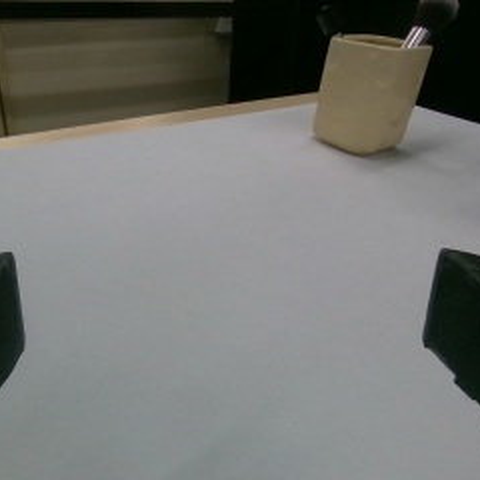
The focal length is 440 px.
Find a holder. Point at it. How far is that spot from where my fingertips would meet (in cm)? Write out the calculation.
Where the fingertips would meet: at (217, 269), depth ≈ 11.4 cm
Holder: at (369, 93), depth ≈ 42.5 cm
Ahead = object depth − fingertip depth = 42.5 − 11.4 = 31.1 cm
Right of the fingertips ≈ 17.6 cm
Down from the fingertips ≈ -15.3 cm
Distance = √(ahead² + right² + down²) = √(31.1² + 17.6² + (-15.3)²) = 38.9 cm
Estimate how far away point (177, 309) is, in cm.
24.5
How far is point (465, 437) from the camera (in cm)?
18.6
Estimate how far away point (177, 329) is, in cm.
23.1
